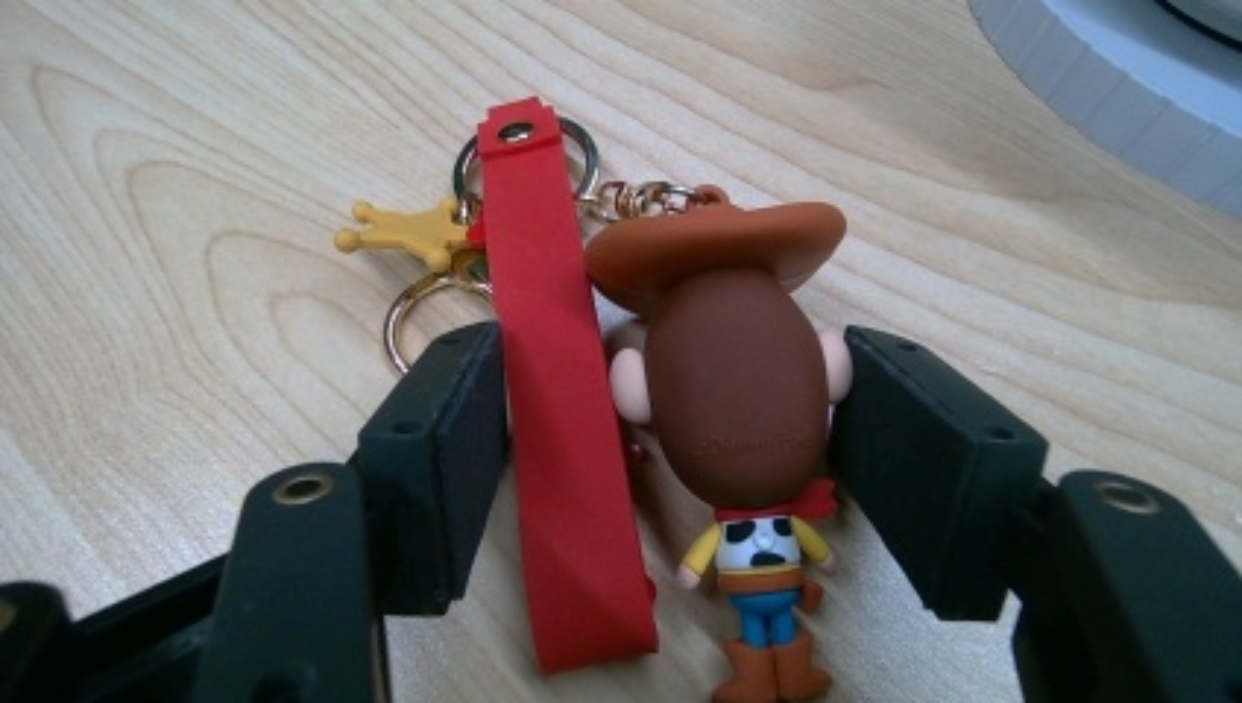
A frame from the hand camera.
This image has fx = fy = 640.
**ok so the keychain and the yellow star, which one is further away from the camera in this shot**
the yellow star

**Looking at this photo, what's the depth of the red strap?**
about 9cm

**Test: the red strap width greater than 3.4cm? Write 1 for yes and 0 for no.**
0

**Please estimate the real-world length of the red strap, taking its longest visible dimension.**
about 10cm

